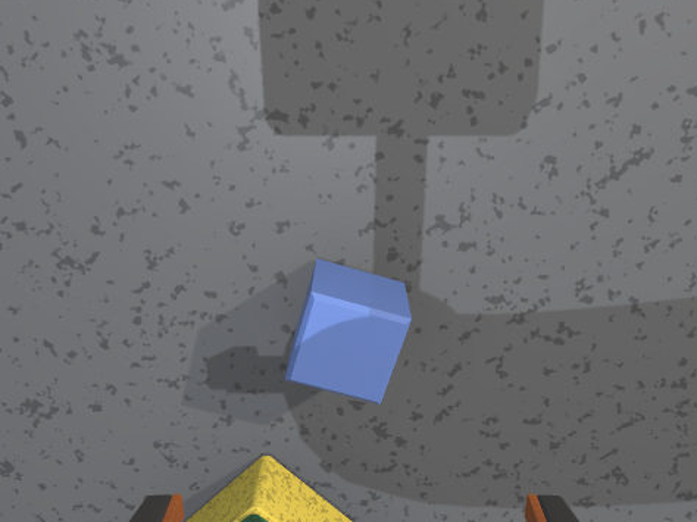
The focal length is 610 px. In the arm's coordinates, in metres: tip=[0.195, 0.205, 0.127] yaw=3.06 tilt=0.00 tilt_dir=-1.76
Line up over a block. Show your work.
Block: pixel (349, 331)
Where the gripper would land: (354, 376)
Gap right in the picture: about -0.001 m
Gap up in the picture: about 0.015 m
Picture right, in the arm's axes = (cos(yaw), sin(yaw)) = (cos(3.06), sin(3.06)) = (-0.997, 0.082)
Picture up, in the arm's axes = (-sin(yaw), cos(yaw)) = (-0.082, -0.997)
Move = gap right * picture right + gap up * picture up = -0.001 * (-0.997, 0.082) + 0.015 * (-0.082, -0.997) = (0.000, -0.015) m
Goal = tip + move = (0.195, 0.205) + (0.000, -0.015) = (0.195, 0.190) m
Length of the move = sqrt(0.000^2 + (-0.015)^2) = 0.015 m
Lined up before moving (within 0.02 m)? 0.015 < 0.02, so yes
